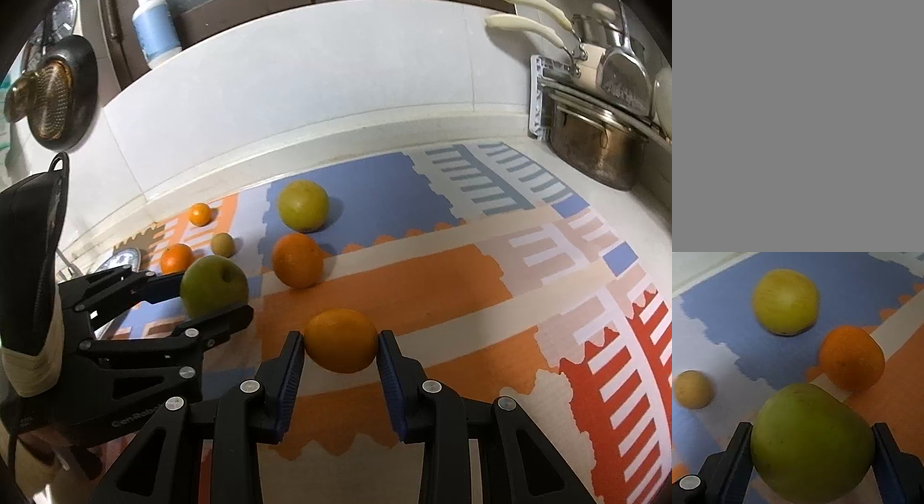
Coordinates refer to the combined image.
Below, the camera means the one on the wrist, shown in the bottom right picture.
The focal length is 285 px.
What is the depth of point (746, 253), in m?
0.314
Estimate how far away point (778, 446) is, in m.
0.098
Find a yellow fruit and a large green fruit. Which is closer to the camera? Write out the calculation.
Yellow fruit: at (785, 302), depth: about 18.9 cm
Large green fruit: at (811, 459), depth: about 9.4 cm
Comparison: 9.4 < 18.9
Closer: large green fruit
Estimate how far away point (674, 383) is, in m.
0.168
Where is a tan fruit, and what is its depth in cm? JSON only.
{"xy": [694, 390], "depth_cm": 16.6}
